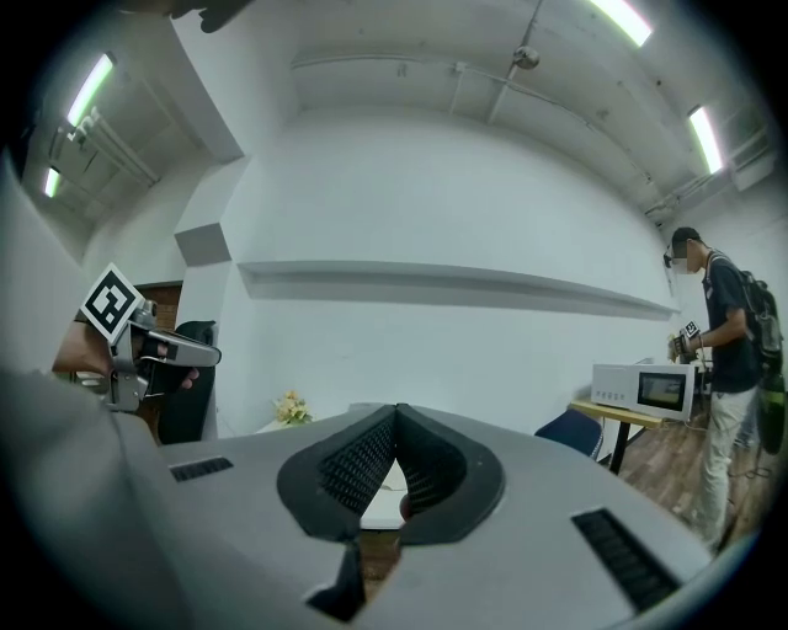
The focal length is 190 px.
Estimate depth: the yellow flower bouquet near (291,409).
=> 0.647 m
